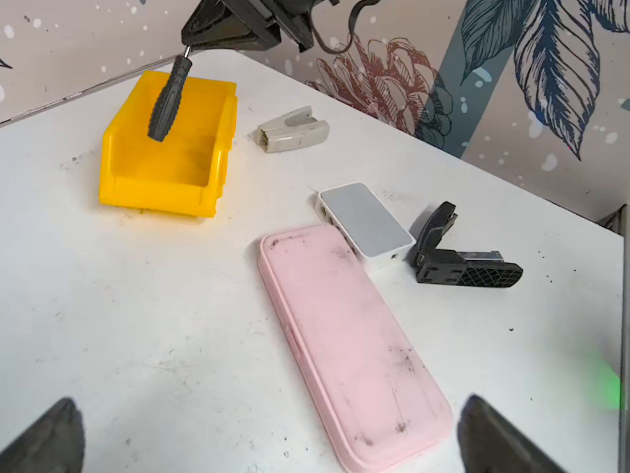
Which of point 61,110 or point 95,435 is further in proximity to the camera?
point 61,110

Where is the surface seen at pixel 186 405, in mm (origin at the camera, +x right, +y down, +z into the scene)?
(-99, 119, 296)

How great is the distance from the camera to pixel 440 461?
0.32m

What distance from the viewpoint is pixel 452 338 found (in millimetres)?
390

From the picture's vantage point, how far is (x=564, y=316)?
439 mm

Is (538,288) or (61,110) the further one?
(61,110)

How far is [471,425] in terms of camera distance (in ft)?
0.32

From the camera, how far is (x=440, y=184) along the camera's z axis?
55.0 cm

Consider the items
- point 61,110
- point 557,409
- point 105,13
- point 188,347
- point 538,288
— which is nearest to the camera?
point 188,347

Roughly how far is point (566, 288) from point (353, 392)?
0.979 ft

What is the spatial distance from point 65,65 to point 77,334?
16.72 inches

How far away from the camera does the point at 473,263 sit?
0.42 m

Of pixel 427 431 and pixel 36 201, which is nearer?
pixel 427 431

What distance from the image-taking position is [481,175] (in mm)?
583

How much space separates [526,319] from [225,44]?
38.2 centimetres

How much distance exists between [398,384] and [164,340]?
0.19 metres

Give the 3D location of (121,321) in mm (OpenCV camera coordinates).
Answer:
(-170, 68, 323)

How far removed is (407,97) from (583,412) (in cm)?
47.3

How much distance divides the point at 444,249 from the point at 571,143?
31.9cm

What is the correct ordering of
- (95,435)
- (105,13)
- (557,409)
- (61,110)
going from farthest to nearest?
(105,13) > (61,110) > (557,409) > (95,435)

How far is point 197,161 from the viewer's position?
1.564 ft

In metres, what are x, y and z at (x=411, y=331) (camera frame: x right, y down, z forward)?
(0.087, 0.080, 0.386)

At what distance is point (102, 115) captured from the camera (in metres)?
0.50
